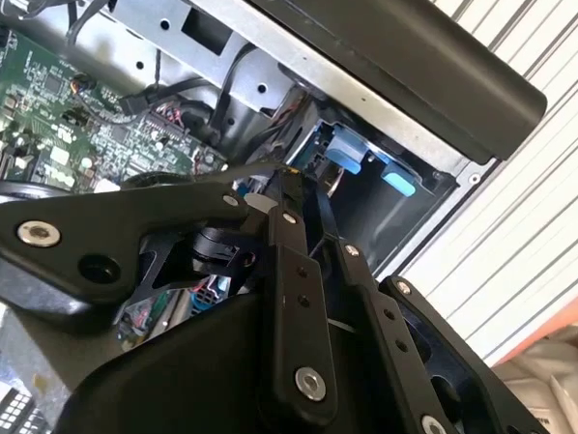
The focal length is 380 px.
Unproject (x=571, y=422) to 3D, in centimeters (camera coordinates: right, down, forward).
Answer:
(39.3, 28.6, 53.3)

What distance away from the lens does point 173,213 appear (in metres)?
0.09

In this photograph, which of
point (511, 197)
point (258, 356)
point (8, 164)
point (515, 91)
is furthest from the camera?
point (511, 197)

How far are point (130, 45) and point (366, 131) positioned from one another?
21.7 cm

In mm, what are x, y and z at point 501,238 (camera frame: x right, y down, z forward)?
(206, 21, 371)

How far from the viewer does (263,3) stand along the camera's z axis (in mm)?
138

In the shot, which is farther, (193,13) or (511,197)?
(511,197)

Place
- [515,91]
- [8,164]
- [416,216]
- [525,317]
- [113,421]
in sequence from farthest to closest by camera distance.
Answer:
[525,317] > [8,164] > [416,216] > [515,91] > [113,421]

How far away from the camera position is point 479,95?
0.15 meters

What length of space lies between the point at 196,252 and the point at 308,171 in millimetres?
85

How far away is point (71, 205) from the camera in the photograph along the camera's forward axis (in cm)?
7.6

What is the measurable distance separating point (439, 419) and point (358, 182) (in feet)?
0.72

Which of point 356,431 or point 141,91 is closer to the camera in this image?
point 356,431

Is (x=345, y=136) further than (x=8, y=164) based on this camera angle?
No

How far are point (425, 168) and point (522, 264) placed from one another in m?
0.28

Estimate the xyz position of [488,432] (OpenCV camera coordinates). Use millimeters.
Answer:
(41, 45, 79)

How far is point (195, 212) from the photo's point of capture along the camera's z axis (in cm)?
9.9

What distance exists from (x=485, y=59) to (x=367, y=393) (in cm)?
13.5

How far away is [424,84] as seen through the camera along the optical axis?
5.85 inches

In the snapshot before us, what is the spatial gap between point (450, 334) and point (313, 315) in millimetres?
47

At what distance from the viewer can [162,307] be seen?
1.030 feet

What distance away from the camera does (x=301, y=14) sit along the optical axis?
0.14 meters

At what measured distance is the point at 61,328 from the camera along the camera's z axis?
0.06 m
